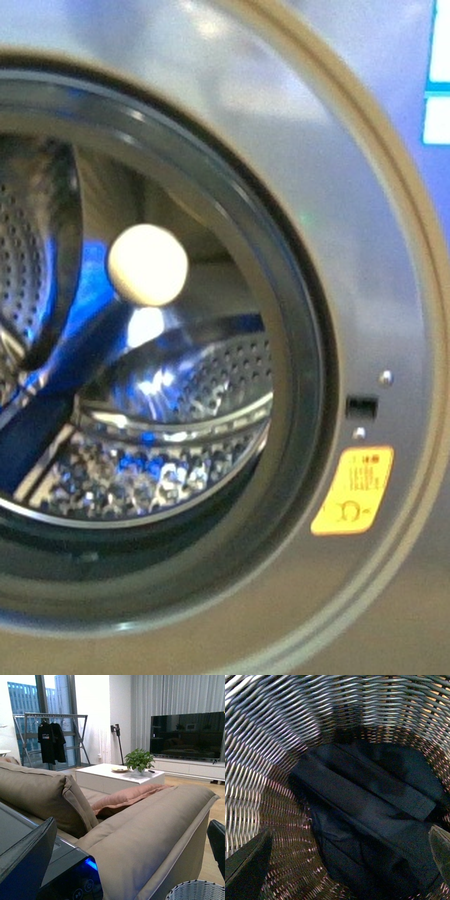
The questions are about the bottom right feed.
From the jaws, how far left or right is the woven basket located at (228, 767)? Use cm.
14.6 centimeters to the left
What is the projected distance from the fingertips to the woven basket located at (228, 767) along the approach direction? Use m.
0.164 meters
